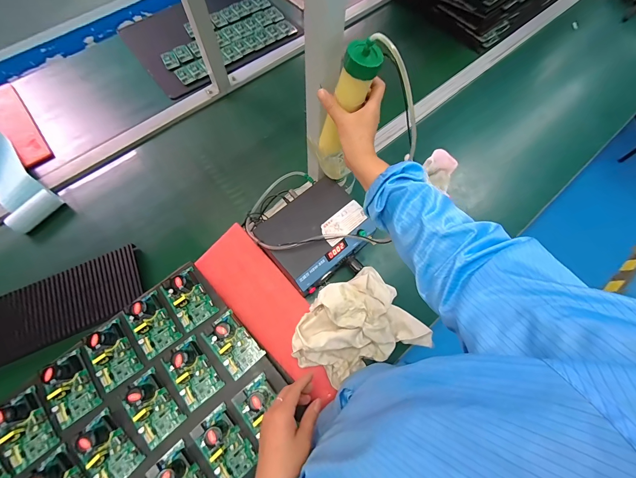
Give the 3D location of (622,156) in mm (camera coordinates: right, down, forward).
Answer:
(1785, -484, 1719)

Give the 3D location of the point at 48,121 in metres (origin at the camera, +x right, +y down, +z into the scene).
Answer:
(-0.733, -0.319, 0.798)

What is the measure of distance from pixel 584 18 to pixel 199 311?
4.878 ft

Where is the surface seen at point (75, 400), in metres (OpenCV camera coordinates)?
(-0.417, 0.277, 0.504)

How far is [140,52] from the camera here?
3.017 ft

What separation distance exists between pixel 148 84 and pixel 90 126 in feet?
0.68

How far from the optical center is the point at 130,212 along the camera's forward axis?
0.73m

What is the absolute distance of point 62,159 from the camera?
2.515ft

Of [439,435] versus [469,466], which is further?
[439,435]

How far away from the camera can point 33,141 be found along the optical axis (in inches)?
30.40

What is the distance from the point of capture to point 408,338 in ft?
2.00

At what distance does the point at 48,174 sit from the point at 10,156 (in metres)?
0.12

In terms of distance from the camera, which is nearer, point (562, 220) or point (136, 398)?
point (136, 398)

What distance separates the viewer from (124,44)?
3.029 ft

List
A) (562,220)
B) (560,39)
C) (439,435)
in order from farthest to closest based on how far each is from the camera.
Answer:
(562,220)
(560,39)
(439,435)

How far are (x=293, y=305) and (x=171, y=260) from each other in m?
0.31

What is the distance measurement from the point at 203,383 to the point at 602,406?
21.11 inches

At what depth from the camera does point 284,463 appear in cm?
34.5

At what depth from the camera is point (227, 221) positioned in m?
0.74

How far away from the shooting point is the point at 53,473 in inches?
17.86

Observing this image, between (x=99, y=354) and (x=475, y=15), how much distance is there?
129.5cm

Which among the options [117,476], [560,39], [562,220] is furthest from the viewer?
[562,220]

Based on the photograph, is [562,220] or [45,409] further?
[562,220]
